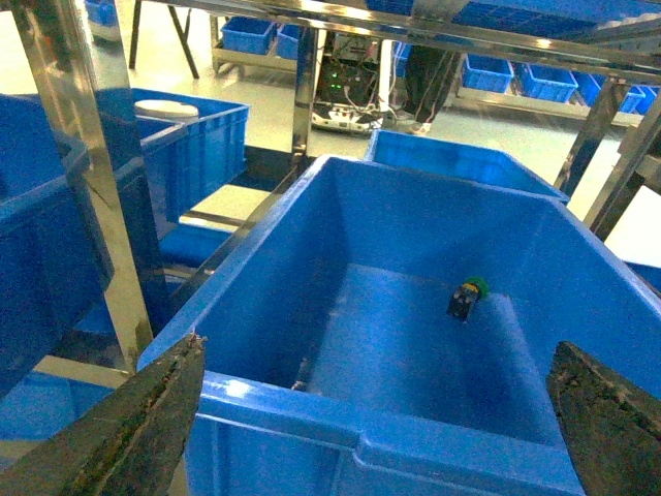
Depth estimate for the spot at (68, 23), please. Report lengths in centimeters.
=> 22.6 centimeters
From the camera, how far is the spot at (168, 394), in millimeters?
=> 81 millimeters
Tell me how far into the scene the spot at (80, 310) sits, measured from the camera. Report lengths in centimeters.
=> 45.6 centimeters
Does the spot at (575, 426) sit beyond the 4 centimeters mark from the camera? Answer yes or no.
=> yes
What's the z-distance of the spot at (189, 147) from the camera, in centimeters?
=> 73.1 centimeters
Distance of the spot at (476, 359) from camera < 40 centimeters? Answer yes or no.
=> no
